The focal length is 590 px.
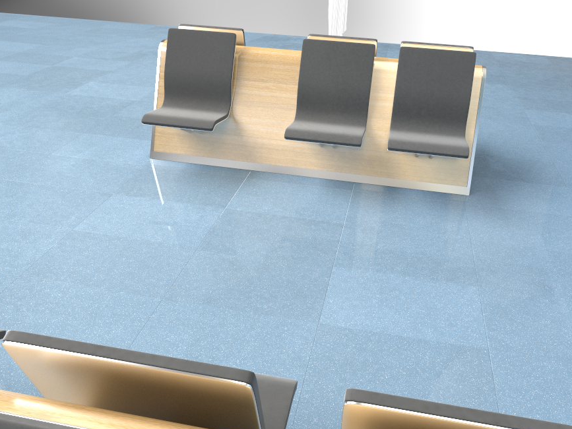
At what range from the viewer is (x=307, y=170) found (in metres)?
4.09

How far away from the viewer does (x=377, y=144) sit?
13.1 feet

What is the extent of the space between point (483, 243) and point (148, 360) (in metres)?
2.65

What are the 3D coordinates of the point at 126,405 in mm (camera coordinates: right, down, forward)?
(-332, 397, 1229)

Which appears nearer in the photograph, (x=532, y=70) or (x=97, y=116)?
(x=97, y=116)

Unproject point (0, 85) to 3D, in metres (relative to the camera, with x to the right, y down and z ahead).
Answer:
(-2.86, -1.29, 5.87)

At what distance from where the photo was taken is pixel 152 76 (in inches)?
252

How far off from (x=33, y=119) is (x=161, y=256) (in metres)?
2.62

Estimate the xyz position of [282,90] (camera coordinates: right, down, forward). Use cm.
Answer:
(-3, -86, 407)

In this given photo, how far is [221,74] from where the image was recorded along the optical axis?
406cm

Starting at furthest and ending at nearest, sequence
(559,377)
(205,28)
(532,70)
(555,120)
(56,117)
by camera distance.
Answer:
(532,70) → (555,120) → (56,117) → (205,28) → (559,377)

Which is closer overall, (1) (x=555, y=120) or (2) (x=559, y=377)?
(2) (x=559, y=377)

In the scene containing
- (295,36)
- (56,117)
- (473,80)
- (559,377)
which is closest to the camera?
(559,377)

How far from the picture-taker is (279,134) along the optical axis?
4107 millimetres

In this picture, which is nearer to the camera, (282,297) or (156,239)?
(282,297)

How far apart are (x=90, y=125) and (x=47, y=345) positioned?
162 inches

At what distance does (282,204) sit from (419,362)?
1.55 metres

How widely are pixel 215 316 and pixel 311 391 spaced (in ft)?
2.01

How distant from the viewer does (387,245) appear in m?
3.27

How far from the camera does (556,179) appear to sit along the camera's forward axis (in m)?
4.23

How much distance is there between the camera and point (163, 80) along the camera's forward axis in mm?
4211

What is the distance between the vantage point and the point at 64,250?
3.10 meters

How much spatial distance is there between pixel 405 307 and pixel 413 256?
19.4 inches
